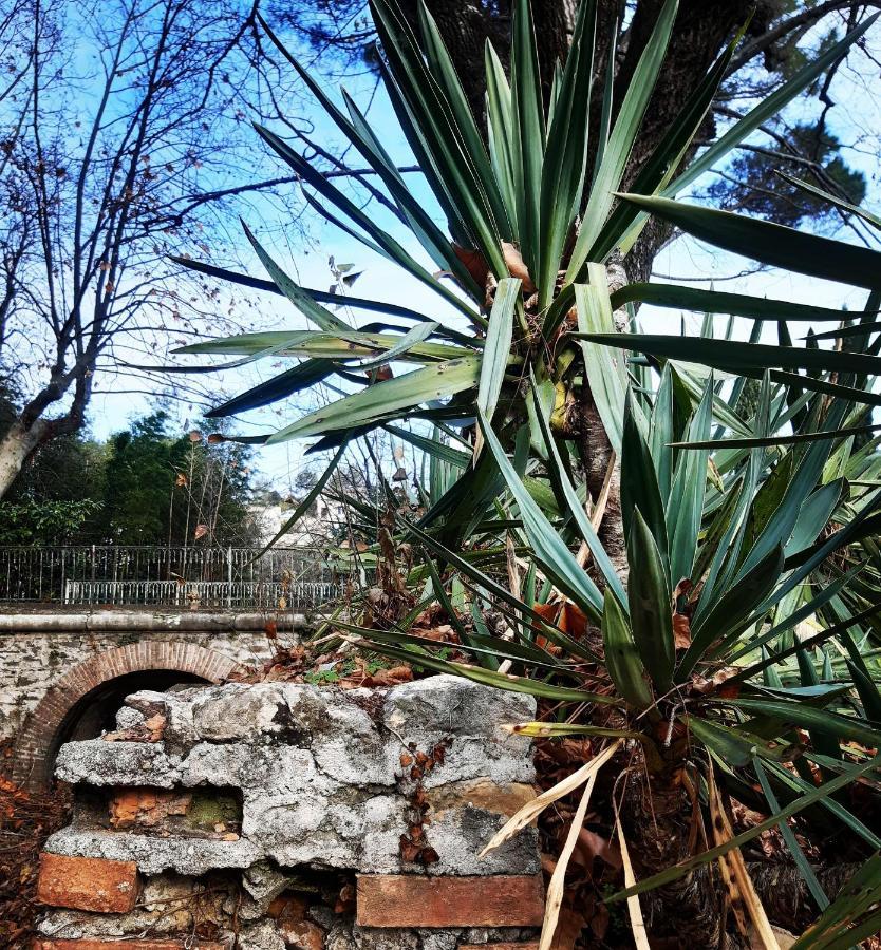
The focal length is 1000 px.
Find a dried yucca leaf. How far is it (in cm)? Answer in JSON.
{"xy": [549, 798], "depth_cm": 111.1}
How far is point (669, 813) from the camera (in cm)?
122.6
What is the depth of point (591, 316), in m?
1.31
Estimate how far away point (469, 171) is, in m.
1.53
